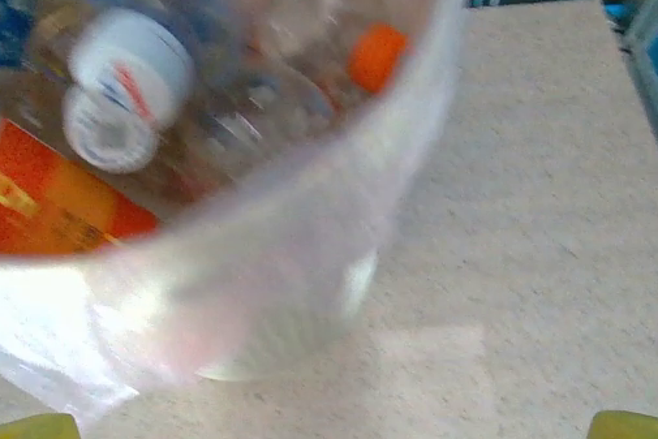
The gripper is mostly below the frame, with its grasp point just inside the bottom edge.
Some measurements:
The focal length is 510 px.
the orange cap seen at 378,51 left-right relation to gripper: right
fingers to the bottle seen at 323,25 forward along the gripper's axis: 20.3 centimeters
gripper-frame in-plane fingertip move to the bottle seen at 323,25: left by 0.2 centimeters, up by 6.0 centimeters
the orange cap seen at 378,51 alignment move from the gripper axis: right by 2.3 centimeters, up by 5.0 centimeters
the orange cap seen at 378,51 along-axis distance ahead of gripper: 18.7 centimeters
